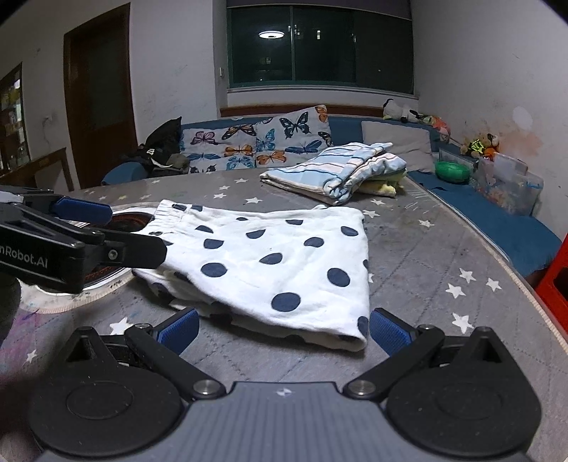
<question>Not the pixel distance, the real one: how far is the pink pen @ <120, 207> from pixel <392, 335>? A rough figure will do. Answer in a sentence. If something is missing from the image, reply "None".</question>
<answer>None</answer>
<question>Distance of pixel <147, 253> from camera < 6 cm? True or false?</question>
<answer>False</answer>
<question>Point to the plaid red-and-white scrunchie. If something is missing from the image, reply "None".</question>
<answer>None</answer>
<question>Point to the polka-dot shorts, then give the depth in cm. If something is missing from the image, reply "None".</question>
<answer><277, 256>, 23 cm</answer>
